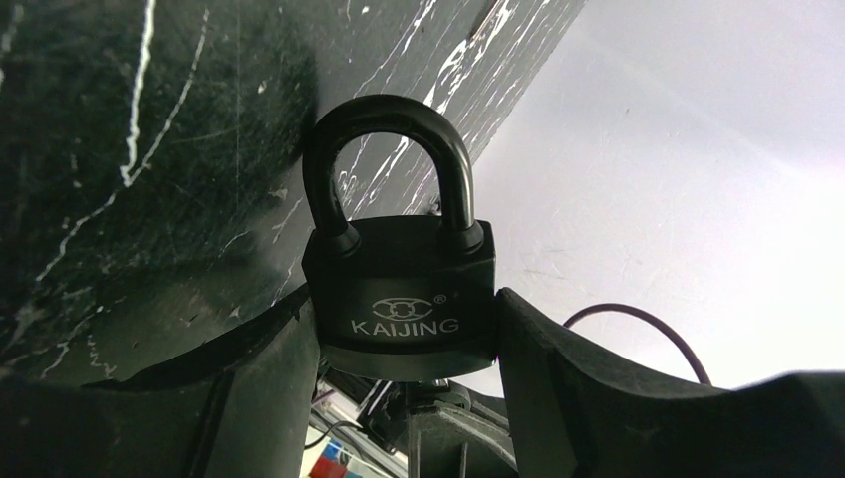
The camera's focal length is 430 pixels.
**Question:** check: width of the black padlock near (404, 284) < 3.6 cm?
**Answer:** No

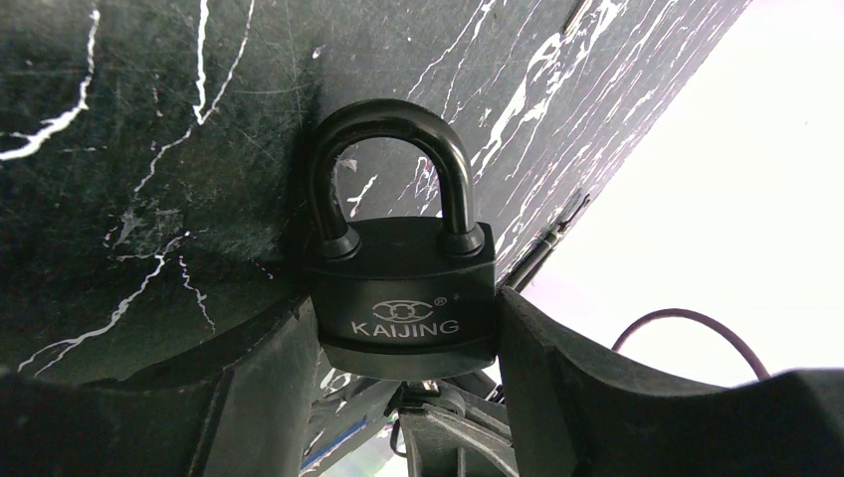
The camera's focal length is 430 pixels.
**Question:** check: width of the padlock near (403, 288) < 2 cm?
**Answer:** No

